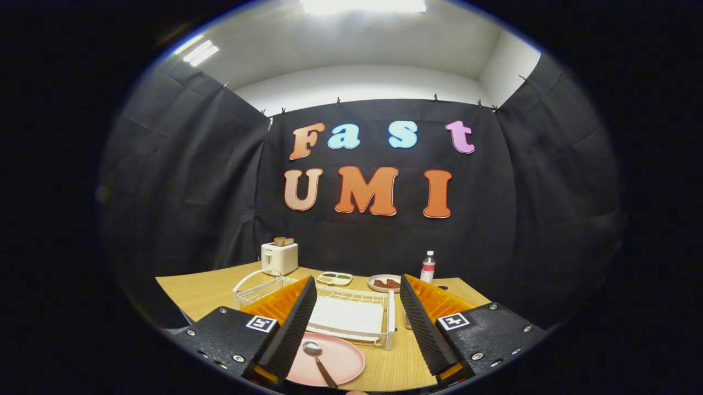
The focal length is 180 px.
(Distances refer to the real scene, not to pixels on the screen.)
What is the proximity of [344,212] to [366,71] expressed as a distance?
179.0 centimetres

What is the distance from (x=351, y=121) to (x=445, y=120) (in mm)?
634

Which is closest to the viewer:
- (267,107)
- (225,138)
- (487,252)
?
(487,252)

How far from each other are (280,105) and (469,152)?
1777mm

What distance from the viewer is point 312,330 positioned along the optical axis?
0.311 m

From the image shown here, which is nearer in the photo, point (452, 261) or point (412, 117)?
point (452, 261)

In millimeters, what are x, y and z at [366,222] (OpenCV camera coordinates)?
(47, 110, 949)

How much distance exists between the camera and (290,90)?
1532 millimetres

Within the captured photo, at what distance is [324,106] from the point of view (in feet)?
3.920

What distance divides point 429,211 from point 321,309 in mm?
728

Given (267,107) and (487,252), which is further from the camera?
(267,107)

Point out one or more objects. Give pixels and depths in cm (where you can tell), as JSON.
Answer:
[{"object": "white dish rack", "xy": [351, 315], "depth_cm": 41.6}, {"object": "small divided dish", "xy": [334, 278], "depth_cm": 74.3}, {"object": "metal spoon", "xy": [315, 352]}, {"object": "red-labelled bottle", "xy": [428, 267], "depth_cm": 68.2}, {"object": "white wire basket", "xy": [255, 285]}, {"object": "white toaster", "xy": [279, 257], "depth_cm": 68.4}]

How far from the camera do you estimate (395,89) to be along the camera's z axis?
1.297 meters

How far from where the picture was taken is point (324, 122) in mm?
1148

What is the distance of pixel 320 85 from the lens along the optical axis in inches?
57.78

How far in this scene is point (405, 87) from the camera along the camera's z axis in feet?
4.231

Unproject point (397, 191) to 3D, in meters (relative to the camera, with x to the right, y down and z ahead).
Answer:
(0.214, -0.081, 0.939)

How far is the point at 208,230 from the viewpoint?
787 mm
